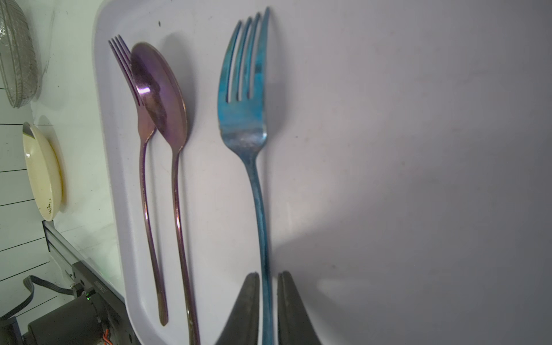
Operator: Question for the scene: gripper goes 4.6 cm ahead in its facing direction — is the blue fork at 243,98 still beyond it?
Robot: nope
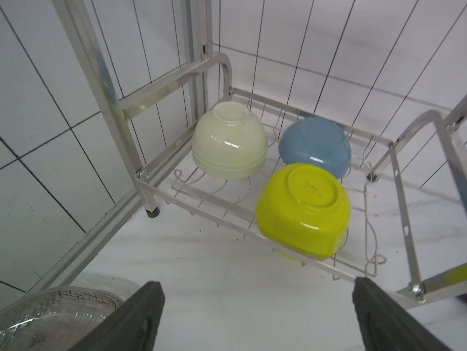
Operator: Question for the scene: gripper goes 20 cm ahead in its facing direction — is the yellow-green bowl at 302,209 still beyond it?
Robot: nope
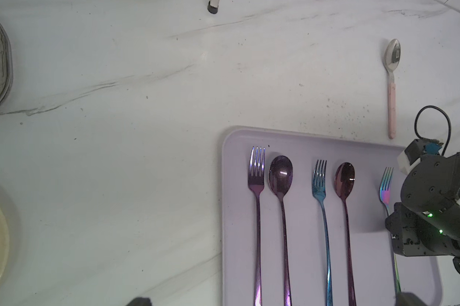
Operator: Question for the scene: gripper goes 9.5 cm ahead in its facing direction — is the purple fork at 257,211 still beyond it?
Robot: yep
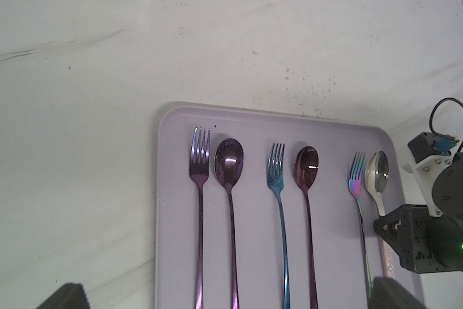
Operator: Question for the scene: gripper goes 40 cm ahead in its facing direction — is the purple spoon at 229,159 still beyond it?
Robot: nope
